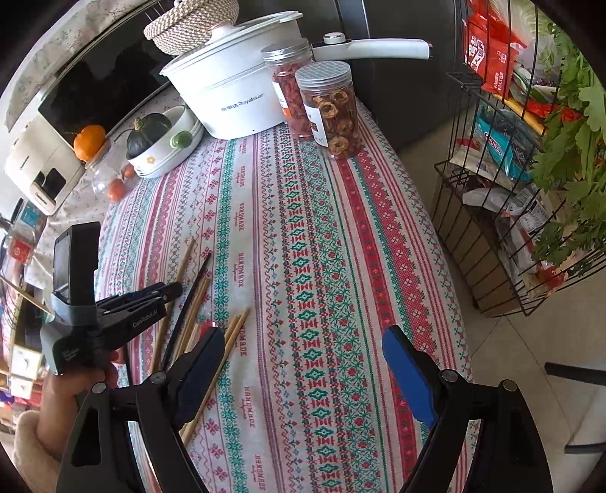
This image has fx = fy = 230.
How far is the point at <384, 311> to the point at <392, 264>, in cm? 4.3
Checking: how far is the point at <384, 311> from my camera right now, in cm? 18.8
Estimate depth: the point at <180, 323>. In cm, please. 23.4
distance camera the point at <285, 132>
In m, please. 0.317
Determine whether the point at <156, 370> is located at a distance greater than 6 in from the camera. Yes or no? Yes
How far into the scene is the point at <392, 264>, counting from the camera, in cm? 20.2
